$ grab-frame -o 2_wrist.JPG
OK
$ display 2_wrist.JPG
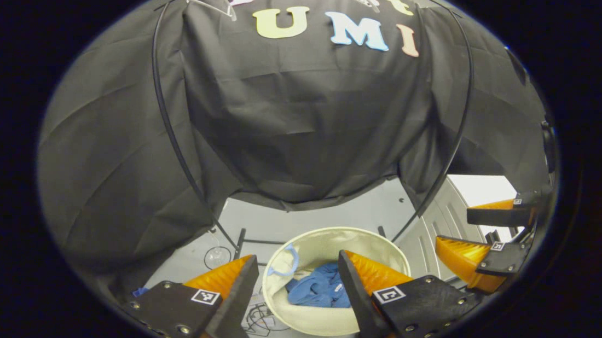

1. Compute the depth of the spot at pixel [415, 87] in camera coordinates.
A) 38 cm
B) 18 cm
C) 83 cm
C
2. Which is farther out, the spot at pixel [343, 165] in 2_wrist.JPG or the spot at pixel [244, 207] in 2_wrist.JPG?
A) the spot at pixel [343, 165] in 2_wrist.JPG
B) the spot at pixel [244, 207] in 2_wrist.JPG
B
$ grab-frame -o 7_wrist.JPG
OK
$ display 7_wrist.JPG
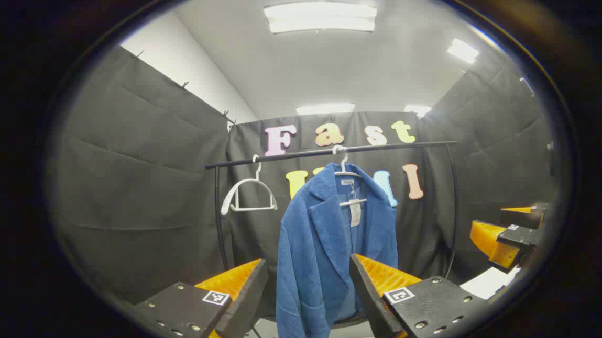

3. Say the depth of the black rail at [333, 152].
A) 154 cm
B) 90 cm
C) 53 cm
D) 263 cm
C
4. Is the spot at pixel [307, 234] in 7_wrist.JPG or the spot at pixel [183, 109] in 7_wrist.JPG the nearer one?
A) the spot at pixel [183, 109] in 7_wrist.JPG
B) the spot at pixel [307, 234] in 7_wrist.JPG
B
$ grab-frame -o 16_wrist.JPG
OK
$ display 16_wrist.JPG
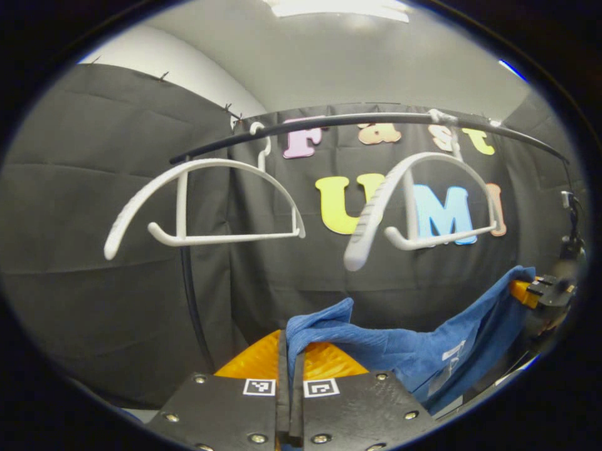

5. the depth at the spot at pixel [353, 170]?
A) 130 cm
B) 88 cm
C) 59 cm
B
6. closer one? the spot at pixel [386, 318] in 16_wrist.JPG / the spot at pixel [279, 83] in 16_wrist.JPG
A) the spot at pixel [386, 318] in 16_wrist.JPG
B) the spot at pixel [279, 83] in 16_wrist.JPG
A
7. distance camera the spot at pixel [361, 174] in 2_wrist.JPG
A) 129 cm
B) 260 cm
A
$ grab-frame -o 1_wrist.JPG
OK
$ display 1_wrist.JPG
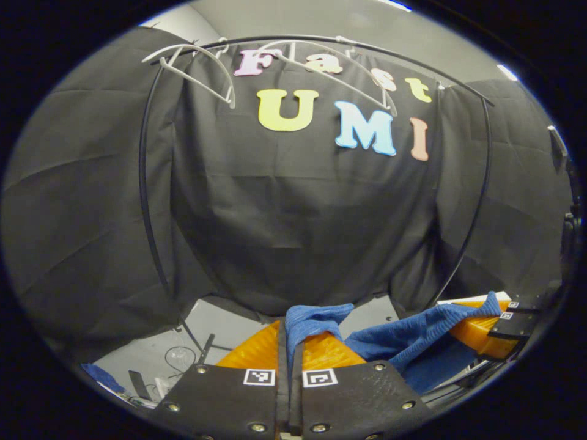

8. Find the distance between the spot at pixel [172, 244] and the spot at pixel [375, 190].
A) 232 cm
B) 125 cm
B
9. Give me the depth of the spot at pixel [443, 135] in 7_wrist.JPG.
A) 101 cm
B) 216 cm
A
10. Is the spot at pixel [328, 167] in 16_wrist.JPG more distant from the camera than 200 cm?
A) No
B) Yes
A
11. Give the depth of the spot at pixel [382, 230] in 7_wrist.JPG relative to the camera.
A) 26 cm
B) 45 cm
B
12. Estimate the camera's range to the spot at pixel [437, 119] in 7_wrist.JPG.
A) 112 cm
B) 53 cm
A
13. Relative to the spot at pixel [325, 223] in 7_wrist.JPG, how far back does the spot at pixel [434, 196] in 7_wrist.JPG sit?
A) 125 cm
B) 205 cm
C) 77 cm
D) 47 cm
D
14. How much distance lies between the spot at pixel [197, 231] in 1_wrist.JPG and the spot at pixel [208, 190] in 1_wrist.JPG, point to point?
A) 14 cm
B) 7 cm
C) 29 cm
C
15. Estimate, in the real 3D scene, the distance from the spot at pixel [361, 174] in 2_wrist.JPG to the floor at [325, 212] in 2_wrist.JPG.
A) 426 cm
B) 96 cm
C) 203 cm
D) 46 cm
D
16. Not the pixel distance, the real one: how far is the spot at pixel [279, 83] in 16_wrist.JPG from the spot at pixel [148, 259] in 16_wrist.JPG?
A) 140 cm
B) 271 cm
B
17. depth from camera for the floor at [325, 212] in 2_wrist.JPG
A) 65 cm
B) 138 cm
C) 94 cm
B
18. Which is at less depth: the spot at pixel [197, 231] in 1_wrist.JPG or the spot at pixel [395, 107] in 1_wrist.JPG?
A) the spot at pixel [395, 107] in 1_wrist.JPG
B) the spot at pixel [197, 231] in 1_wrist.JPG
A
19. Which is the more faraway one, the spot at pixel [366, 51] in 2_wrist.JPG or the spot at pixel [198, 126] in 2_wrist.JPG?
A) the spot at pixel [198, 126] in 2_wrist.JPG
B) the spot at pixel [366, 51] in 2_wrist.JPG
A
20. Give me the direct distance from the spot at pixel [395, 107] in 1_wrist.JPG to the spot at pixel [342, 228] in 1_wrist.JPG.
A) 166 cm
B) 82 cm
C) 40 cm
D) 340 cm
B
